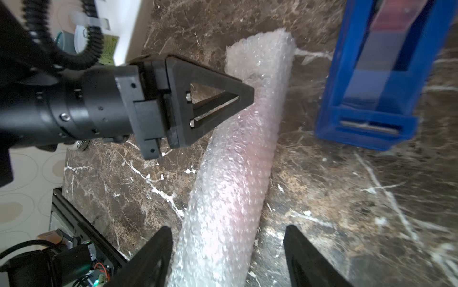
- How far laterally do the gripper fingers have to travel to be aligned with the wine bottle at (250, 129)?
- Right: 2.1 cm.
